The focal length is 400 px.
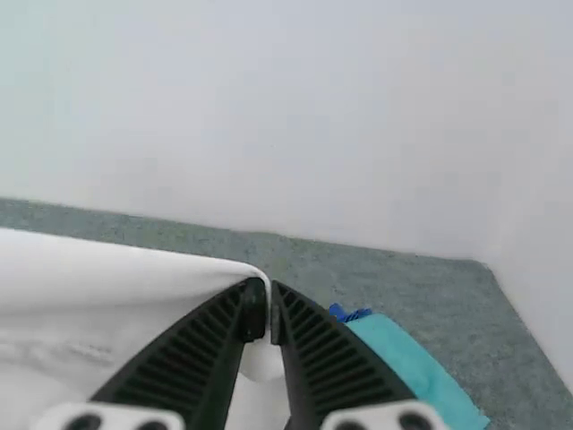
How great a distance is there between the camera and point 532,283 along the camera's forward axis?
62.1 cm

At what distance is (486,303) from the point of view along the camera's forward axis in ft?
2.04

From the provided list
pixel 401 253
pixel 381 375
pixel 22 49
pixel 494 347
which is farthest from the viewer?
pixel 401 253

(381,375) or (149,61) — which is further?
(149,61)

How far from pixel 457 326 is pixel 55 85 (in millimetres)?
614

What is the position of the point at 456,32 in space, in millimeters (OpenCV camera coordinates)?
(199, -226, 501)

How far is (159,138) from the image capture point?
55.3 cm

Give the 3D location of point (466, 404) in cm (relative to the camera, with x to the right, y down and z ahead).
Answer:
(16.3, 18.0, 38.6)

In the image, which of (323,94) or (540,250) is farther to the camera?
(540,250)

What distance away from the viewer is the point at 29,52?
474 mm

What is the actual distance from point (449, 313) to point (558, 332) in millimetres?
150

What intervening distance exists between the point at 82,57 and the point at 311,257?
0.40 meters

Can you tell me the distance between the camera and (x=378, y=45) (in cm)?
50.4

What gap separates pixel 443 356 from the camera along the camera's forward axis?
1.707 ft

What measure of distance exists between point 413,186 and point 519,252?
20.3cm

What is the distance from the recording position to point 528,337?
58.3 cm

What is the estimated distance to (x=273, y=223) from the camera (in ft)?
2.15

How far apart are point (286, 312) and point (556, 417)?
1.748 feet

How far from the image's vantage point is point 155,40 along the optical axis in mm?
481

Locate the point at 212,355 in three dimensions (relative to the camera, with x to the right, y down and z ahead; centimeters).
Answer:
(-1.9, 3.2, 9.4)

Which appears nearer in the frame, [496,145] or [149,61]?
[149,61]

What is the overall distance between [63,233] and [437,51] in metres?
0.54

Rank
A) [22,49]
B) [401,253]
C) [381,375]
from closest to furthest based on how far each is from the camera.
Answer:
1. [381,375]
2. [22,49]
3. [401,253]
